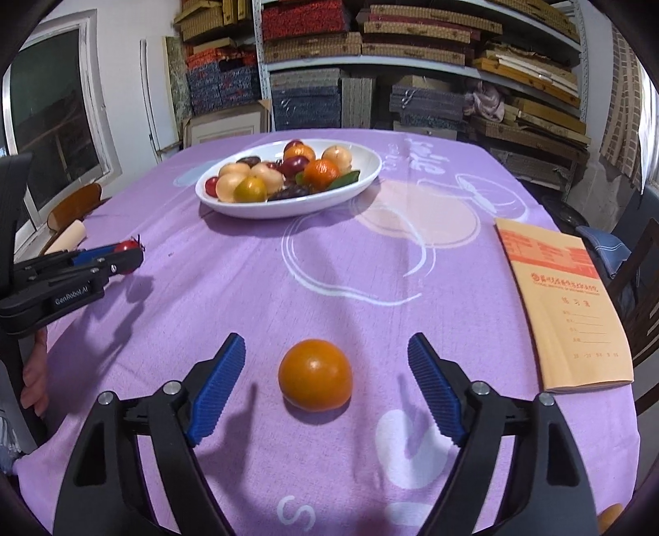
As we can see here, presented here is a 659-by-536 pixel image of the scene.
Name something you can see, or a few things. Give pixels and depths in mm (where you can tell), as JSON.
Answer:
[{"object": "orange notebook", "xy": [564, 305]}, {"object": "tomato", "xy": [127, 247], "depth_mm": 177}]

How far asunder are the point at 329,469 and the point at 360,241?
196mm

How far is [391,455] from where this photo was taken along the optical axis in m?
0.106

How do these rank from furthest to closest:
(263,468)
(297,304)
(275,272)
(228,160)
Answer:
(228,160)
(275,272)
(297,304)
(263,468)

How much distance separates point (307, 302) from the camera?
19.2 centimetres

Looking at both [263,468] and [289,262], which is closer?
[263,468]

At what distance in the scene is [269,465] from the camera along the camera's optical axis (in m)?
0.105

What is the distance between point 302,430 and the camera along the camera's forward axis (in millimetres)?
121

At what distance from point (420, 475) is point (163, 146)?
6.081ft

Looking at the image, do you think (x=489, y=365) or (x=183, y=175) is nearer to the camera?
(x=489, y=365)

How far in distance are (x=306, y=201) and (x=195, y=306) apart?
140mm

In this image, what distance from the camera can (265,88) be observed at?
1.160 m

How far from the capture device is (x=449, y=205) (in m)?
0.294

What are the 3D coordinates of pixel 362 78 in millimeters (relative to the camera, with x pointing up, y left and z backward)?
(1141, -221, -1157)

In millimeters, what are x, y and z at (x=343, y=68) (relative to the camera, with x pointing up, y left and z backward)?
(1151, -105, -1089)

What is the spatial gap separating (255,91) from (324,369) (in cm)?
164.4

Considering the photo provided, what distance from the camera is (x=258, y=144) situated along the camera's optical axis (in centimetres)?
59.2

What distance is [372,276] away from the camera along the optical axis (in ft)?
0.681
